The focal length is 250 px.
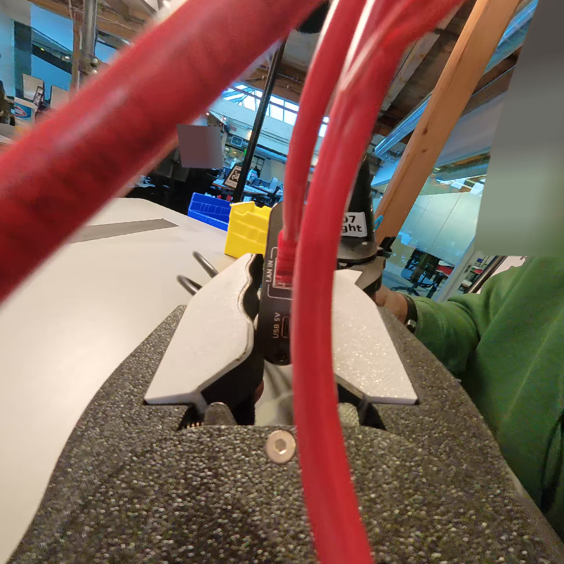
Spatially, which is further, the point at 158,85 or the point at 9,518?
the point at 9,518

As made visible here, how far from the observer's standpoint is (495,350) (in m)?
0.30

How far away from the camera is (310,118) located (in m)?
0.06

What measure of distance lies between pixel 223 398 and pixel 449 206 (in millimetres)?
4449

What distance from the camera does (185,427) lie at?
2.35 inches

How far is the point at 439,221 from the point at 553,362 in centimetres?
417.6

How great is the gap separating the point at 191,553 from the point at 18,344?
0.23 m

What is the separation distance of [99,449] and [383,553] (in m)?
0.06

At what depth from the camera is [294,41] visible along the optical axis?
3.96 metres

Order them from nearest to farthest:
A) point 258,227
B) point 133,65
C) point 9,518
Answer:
point 133,65
point 9,518
point 258,227

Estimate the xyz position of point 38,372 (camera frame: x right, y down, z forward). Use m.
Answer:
(-0.164, 0.061, 0.166)

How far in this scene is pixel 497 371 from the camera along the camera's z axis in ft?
0.95

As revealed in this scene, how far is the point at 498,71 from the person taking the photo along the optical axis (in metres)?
3.04

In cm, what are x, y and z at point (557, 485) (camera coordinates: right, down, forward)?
(22.9, 16.9, 20.5)

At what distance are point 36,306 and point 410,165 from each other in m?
1.87

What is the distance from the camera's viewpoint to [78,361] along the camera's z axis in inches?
7.26

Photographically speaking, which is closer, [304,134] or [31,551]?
[31,551]

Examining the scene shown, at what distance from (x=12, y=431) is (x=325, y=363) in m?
0.19

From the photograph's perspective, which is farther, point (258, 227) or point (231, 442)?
point (258, 227)

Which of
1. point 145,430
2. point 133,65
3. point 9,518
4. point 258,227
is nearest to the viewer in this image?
point 133,65

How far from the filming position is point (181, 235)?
0.54 meters

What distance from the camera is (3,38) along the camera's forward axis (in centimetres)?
465.6

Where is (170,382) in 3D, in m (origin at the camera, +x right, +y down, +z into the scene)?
(-0.030, 0.027, 0.066)
